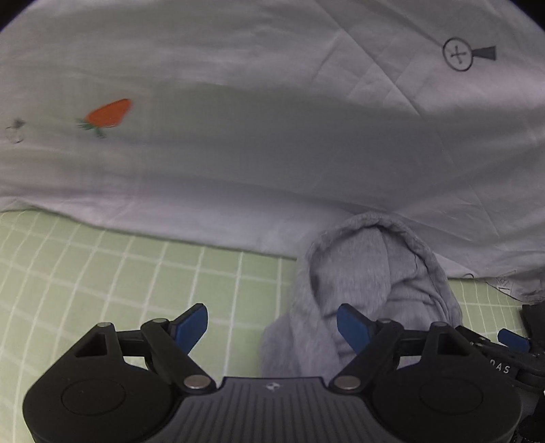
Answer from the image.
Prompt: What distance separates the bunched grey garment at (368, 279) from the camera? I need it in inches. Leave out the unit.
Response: 7.7

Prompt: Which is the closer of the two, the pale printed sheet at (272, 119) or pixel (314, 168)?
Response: pale printed sheet at (272, 119)

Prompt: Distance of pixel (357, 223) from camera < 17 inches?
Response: Yes

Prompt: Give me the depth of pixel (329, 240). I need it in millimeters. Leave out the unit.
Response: 215

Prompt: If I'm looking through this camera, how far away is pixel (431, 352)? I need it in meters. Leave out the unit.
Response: 0.067

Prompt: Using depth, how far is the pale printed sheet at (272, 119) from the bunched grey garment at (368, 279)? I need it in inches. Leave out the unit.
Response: 5.6

